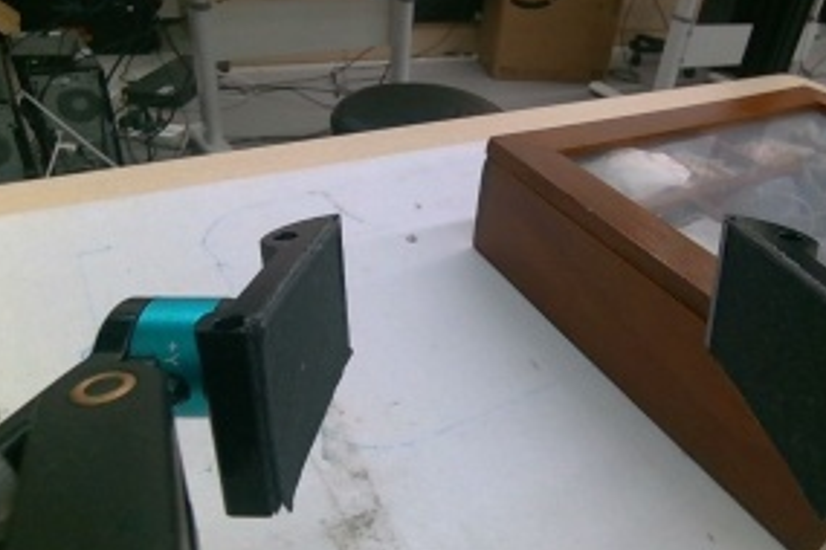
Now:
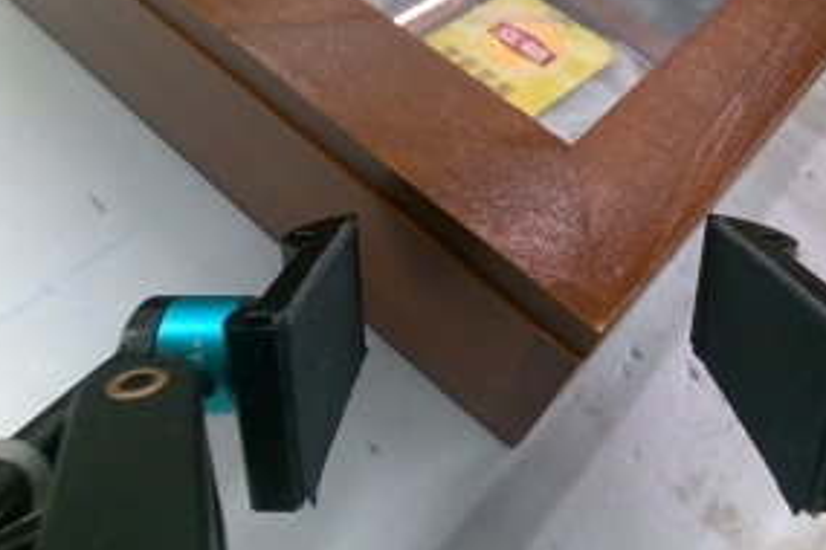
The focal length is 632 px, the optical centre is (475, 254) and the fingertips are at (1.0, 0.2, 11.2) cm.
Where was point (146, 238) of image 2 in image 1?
[564, 389]
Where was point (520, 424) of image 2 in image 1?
[809, 545]
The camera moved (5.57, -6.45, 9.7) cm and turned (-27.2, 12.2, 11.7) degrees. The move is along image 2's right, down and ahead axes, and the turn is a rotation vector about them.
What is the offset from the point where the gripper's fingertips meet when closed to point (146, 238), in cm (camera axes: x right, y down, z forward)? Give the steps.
Same point in image 1: (564, 389)
Lens distortion: small
With the camera's turn undone = (564, 389) rotated by (27.2, -12.2, -11.7) degrees = (422, 77)
Disparity in x = 422 - 146 = 276 px
Pixels from centre = 422 - 475 = -53 px
Depth = (focal length · move right - pixels from centre · move ahead) / disparity = (632 · 5.57 - (-53) · 9.7) / 276 = (3520.24 - (-514.1)) / 276 = 4034.34 / 276 = 14.6 cm
Right of the camera = (x - centre x) · depth / focal length = (146 - 475) · 14.6 / 632 = -7.6 cm
Down from the camera = (y - centre y) · depth / focal length = (238 - 254) · 14.6 / 632 = -0.4 cm
From the fingertips = (right, down, depth) - fingertips = (-7.6, -0.4, 14.6) - (1.0, 0.2, 11.2) = (-8.6, -0.6, 3.4) cm
Would the fingertips close on that exact spot? no
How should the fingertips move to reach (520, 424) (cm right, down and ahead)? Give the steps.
Same point in image 1: (809, 545)
Lens distortion: small
With the camera's turn undone = (809, 545) rotated by (27.2, -12.2, -11.7) degrees = (650, 169)
Disparity in y = 169 - 424 = -255 px
Pixels from centre = 169 - 254 = -85 px
Depth = (focal length · move down - pixels from centre · move ahead) / disparity = (632 · (-6.45) - (-85) · 9.7) / (-255) = (-4076.4 - (-824.5)) / (-255) = -3251.9 / (-255) = 12.8 cm
Right of the camera = (x - centre x) · depth / focal length = (520 - 475) · 12.8 / 632 = 0.9 cm
Down from the camera = (y - centre y) · depth / focal length = (424 - 254) · 12.8 / 632 = 3.4 cm
From the fingertips = (right, down, depth) - fingertips = (0.9, 3.4, 12.8) - (1.0, 0.2, 11.2) = (-0.1, 3.2, 1.6) cm
Would the fingertips close on that exact spot? no
